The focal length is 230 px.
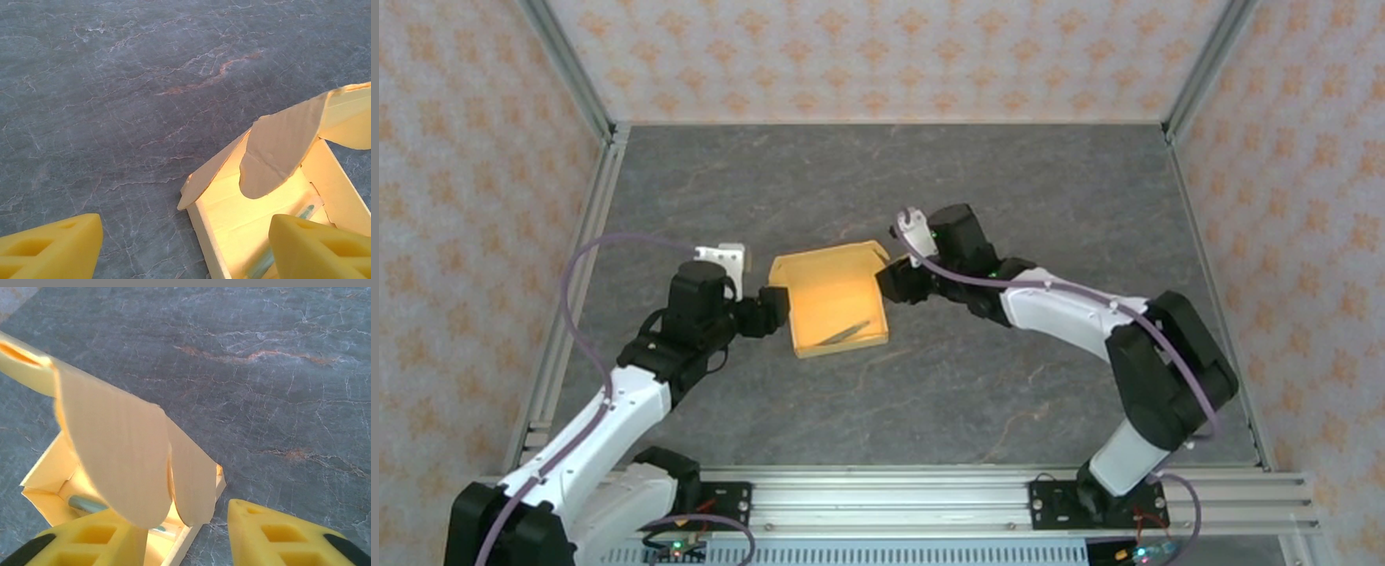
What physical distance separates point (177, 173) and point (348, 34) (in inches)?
16.21

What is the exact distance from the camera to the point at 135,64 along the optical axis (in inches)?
10.85

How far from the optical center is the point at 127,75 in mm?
267

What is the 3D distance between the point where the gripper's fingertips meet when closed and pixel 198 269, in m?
0.131

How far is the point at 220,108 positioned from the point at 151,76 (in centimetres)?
9.1

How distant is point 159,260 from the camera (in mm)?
194

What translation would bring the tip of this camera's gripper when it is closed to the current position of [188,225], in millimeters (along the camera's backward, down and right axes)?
(-118, 44, 4)

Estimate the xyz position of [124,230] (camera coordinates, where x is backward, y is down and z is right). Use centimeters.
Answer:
(-19.9, 7.8, -5.1)

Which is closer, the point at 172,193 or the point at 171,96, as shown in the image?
the point at 172,193

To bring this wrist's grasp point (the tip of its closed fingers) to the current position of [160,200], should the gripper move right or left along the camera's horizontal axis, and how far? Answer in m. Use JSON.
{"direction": "left", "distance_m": 0.022}

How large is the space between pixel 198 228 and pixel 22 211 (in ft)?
0.484

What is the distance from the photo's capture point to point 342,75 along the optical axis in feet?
1.153

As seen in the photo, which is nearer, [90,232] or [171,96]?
[90,232]

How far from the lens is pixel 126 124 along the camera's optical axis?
240mm

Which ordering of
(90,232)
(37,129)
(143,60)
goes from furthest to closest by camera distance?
1. (143,60)
2. (37,129)
3. (90,232)

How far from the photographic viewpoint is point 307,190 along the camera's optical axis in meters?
0.251

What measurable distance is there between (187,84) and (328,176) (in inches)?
7.26

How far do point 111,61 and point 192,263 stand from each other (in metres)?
0.233

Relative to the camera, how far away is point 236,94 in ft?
0.948

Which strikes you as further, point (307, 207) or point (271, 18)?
point (271, 18)

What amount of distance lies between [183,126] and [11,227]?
0.178 metres

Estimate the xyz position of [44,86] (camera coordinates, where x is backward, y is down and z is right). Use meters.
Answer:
(-0.239, -0.056, -0.145)

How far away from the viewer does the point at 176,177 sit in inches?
8.98

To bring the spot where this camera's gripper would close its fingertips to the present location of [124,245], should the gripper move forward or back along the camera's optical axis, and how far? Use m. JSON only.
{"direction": "forward", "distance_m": 0.100}

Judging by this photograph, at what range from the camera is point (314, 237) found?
70 mm

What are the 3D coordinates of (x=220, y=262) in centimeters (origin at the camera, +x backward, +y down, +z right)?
(-16.3, 8.8, 2.7)

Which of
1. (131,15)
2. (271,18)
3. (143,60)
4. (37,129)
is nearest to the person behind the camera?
(37,129)
